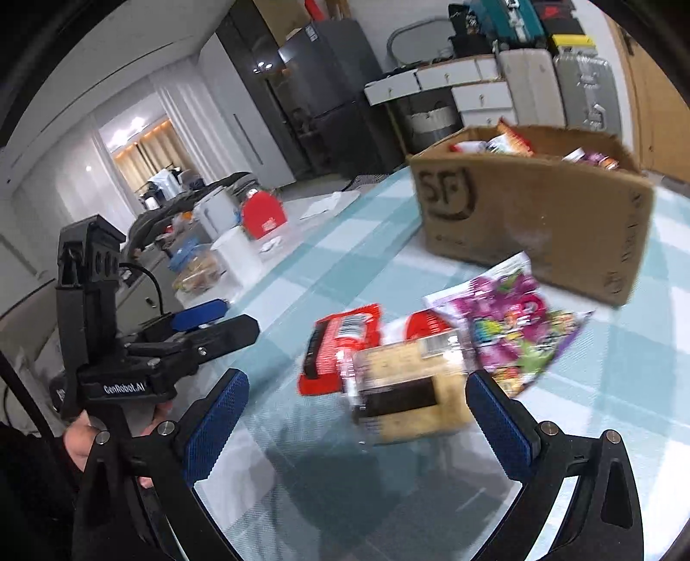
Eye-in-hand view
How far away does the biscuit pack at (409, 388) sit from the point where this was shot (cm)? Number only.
14.9

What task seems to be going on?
Picking up snack packets with a gripper

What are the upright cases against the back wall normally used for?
They are used for carrying clothes and belongings when travelling.

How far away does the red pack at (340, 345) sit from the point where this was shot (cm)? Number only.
21.0

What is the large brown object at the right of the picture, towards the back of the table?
An open cardboard box

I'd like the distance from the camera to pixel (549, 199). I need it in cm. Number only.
14.4

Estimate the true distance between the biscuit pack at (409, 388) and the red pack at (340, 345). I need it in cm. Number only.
7.6

